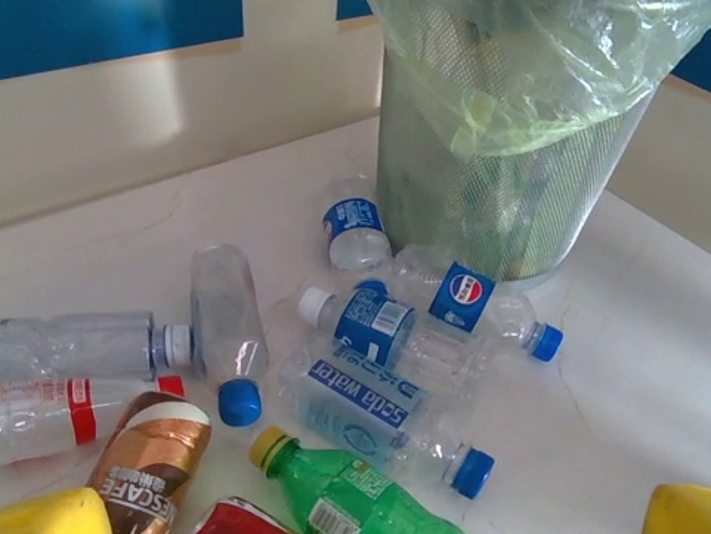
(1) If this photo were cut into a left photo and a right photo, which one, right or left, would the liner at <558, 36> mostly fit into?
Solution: right
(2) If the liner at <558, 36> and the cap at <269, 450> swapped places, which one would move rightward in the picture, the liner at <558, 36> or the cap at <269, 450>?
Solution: the cap
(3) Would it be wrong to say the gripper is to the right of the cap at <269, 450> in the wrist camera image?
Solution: no
